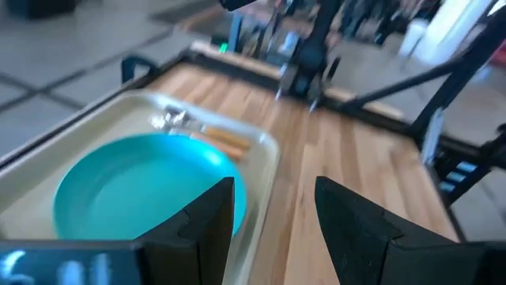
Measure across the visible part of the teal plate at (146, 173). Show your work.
Actual size ~ 24.9 cm
Opposite edges: (57, 191), (243, 181)
Size in pixels = sqrt((243 - 57)**2 + (191 - 181)**2) = 186 px
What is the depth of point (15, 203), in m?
0.330
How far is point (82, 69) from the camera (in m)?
2.167
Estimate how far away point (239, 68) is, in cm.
81.7
